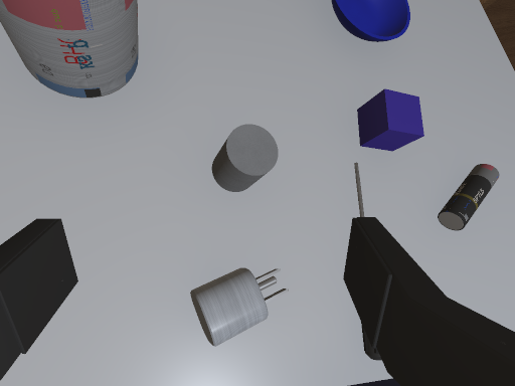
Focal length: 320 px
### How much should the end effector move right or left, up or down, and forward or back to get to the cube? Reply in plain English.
Travel 11.5 cm to the right, 0.2 cm up and 15.9 cm forward.

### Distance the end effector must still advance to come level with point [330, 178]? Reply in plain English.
Roughly 15.3 cm.

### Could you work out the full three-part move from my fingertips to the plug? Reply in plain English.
0.1 cm to the right, 7.3 cm down and 5.6 cm forward to reach the plug.

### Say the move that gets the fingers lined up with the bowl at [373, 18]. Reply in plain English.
Needs 12.9 cm to the right and 7.6 cm up to point at the bowl.

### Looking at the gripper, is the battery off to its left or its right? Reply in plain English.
It's right for the battery.

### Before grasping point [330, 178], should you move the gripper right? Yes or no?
yes

